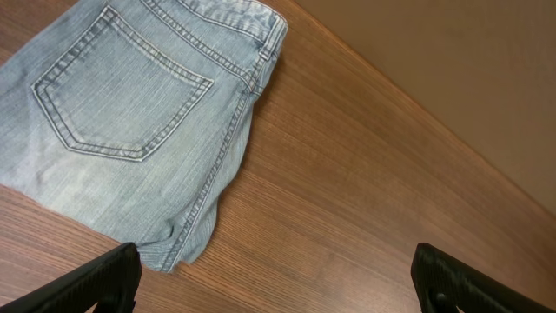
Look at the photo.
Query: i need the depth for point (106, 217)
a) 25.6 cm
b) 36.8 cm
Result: a
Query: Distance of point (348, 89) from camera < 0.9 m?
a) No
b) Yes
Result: b
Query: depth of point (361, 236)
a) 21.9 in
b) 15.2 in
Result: b
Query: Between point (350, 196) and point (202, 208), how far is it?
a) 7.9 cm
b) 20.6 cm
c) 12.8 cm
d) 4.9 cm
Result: b
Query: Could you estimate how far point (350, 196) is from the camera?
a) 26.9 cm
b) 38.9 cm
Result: b
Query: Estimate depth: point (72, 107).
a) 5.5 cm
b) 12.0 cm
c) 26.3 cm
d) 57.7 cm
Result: c
